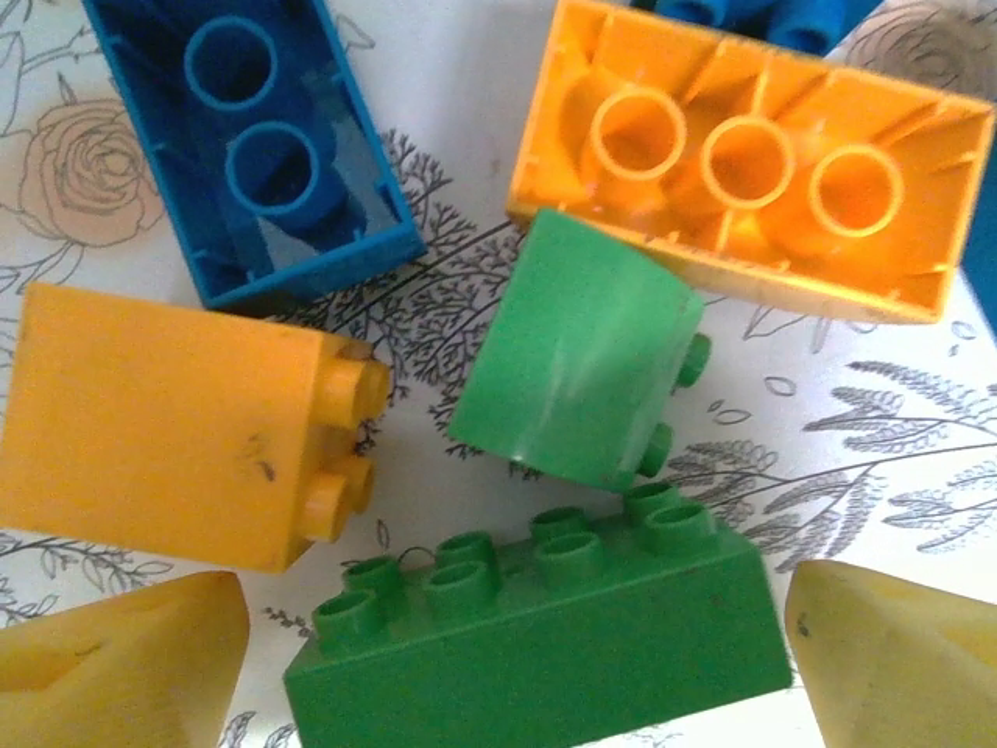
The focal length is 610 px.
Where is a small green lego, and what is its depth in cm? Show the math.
Position in the image: (577, 351)
Endpoints: (543, 473), (636, 250)
Size in the image = √((636 - 543)² + (473 - 250)²) = 242 px
True size ≈ 3.1 cm
Depth = focal length · true size / size in the image = 610 · 3.1 / 242 = 7.8 cm
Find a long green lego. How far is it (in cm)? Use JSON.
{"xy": [530, 647], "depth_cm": 7.7}
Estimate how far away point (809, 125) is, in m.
0.094
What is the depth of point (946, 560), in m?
0.108
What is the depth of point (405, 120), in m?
0.107
